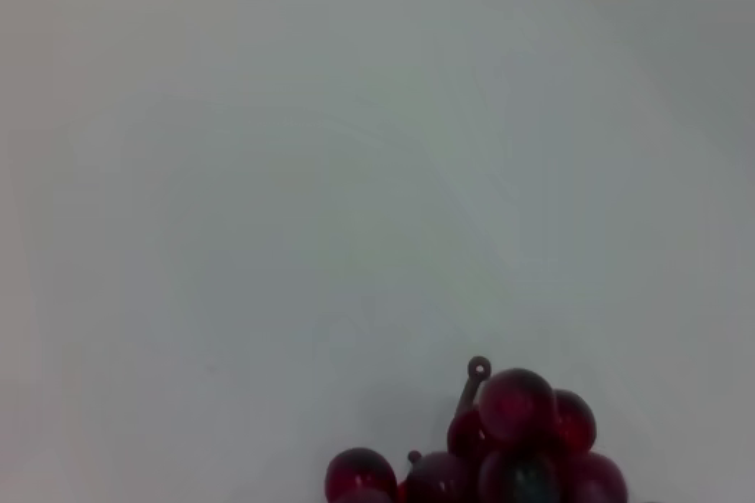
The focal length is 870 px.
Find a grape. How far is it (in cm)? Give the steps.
Pixel: (502, 493)
Edge pixels: (478, 490), (561, 490)
Apparent size = 561 − 478 = 83 px
Real size ≈ 1.7 cm
Distance from the camera = focal length × real size ÷ apparent size = 870 × 1.7 ÷ 83 = 17.8 cm
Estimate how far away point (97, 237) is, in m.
0.295
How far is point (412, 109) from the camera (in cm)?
31.0
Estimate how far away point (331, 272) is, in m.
0.283
